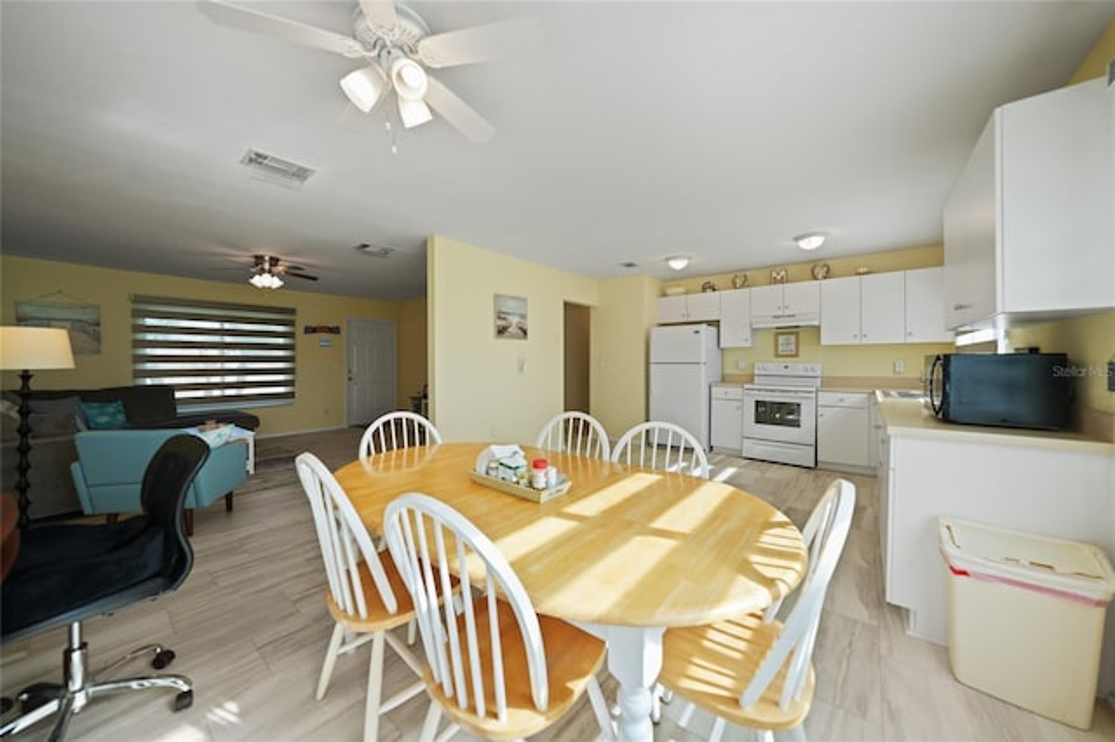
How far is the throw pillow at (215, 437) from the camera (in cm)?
298.0
